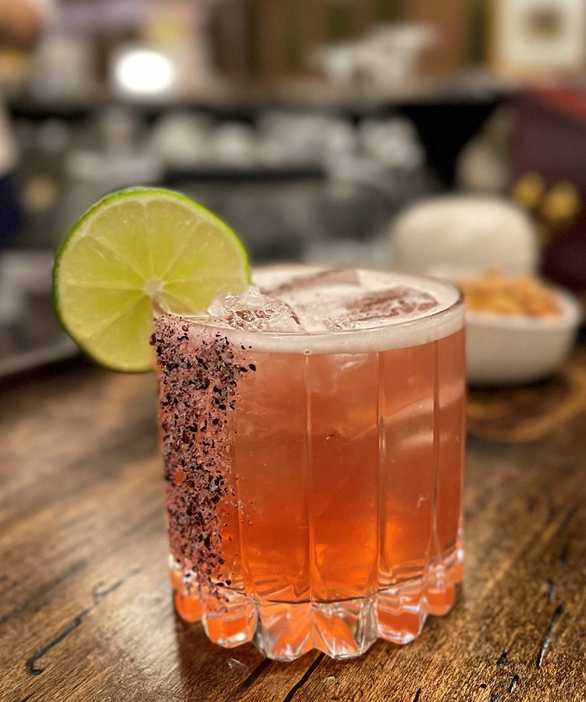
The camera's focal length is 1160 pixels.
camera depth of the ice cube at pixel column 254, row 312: 32.0 centimetres
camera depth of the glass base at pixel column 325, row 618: 32.5 centimetres
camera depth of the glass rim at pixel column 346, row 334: 31.2 centimetres
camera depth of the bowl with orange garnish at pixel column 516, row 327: 53.8 centimetres
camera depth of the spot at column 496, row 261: 66.8 centimetres
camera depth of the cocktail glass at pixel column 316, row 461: 31.9 centimetres
